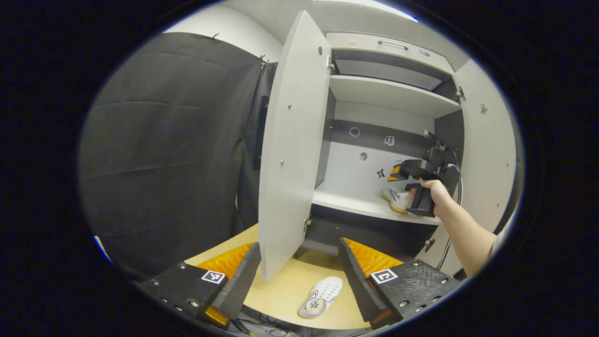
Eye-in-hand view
nearest to cam (the point at (286, 226)|the point at (329, 115)) - the point at (286, 226)
less depth (the point at (279, 126) vs the point at (316, 261)) - the point at (279, 126)
farther from viewpoint the point at (368, 117) vs the point at (231, 200) - the point at (231, 200)
the point at (365, 207) depth from viewpoint - 40.5 cm
direct distance the point at (368, 117)–the point at (286, 226) - 57.9 cm
